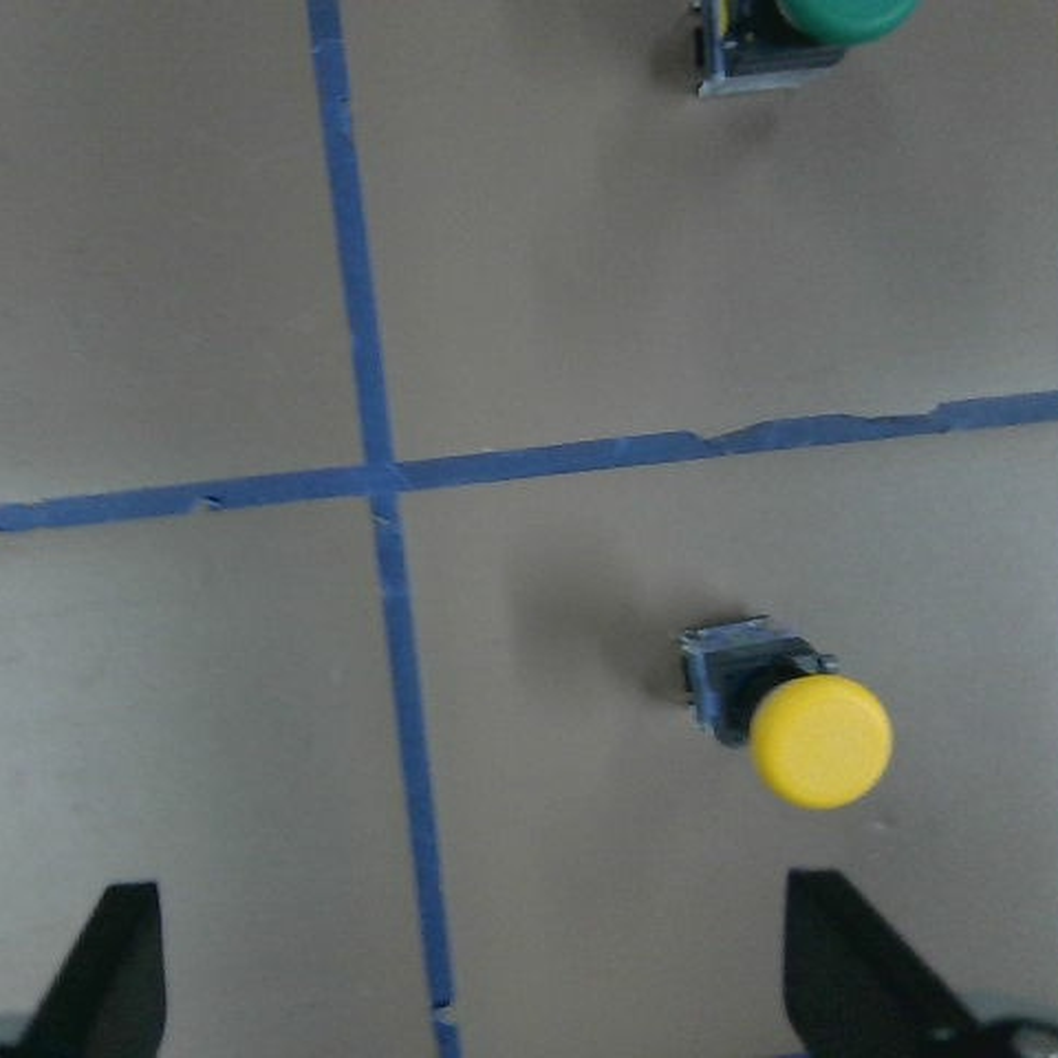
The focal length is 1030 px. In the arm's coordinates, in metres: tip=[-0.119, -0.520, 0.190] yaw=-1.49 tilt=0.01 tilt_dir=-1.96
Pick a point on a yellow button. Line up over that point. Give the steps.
Yellow button: at (818, 737)
Spot straight below the gripper: (419, 631)
Error right in the image ≈ 0.106 m
Error up in the image ≈ -0.017 m
Image right, in the arm's axes = (cos(yaw), sin(yaw)) = (cos(-1.49), sin(-1.49)) = (0.081, -0.997)
Image up, in the arm's axes = (-sin(yaw), cos(yaw)) = (0.997, 0.081)
Move = error right · image right + error up · image up = 0.106 · (0.081, -0.997) + (-0.017) · (0.997, 0.081) = (-0.008, -0.107) m
New position = tip + move = (-0.119, -0.520) + (-0.008, -0.107) = (-0.127, -0.627) m
Length of the move = √((-0.008)² + (-0.107)²) = 0.107 m
Already lined up (within 0.02 m)? 0.107 ≥ 0.02, so no
